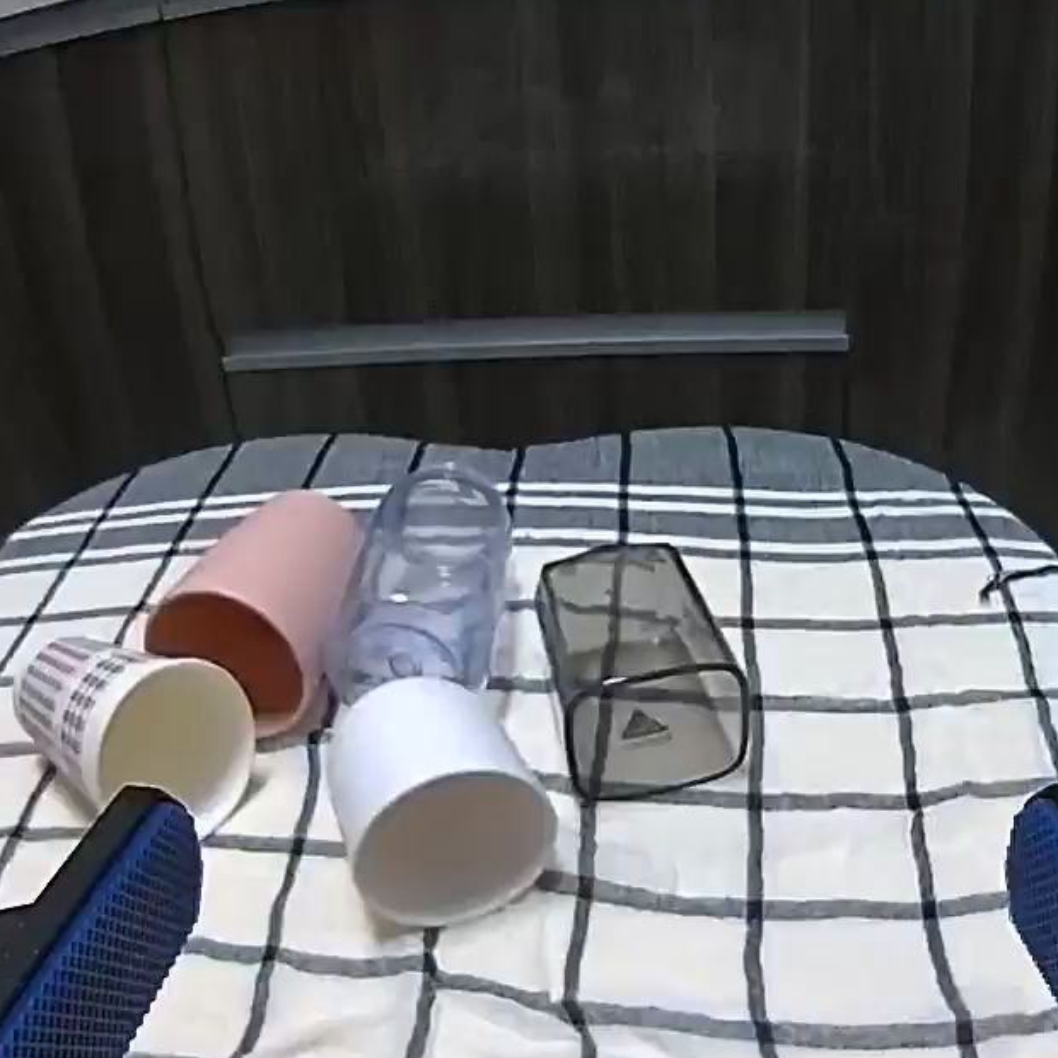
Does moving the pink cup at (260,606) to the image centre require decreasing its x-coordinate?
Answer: no
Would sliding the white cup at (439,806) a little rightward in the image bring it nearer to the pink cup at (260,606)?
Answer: no
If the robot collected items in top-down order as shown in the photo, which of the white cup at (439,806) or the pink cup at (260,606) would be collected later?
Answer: the white cup
